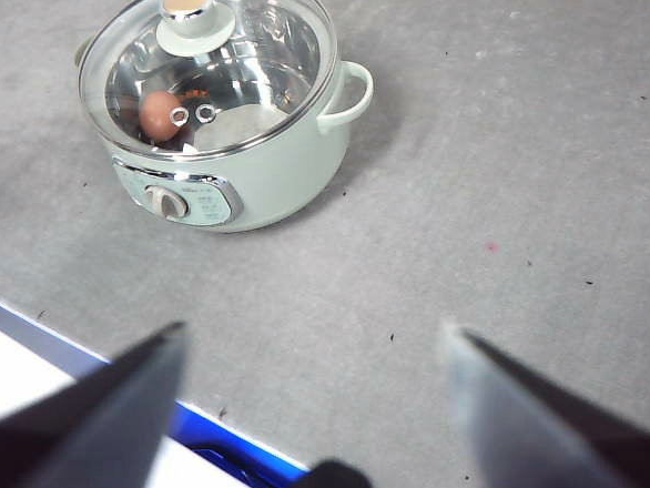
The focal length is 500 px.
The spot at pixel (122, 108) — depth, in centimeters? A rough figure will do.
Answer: 48 centimetres.
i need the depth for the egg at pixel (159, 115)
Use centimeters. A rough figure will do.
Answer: 49 centimetres.
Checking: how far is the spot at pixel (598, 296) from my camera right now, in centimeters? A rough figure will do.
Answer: 45 centimetres.
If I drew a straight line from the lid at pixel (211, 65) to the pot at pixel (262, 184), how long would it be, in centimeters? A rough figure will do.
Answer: 17 centimetres.
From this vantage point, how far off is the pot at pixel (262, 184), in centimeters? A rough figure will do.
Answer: 44 centimetres.
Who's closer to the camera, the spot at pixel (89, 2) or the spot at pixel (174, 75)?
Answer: The spot at pixel (174, 75).
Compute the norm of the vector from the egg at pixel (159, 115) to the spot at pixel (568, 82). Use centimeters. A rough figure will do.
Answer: 45 centimetres.
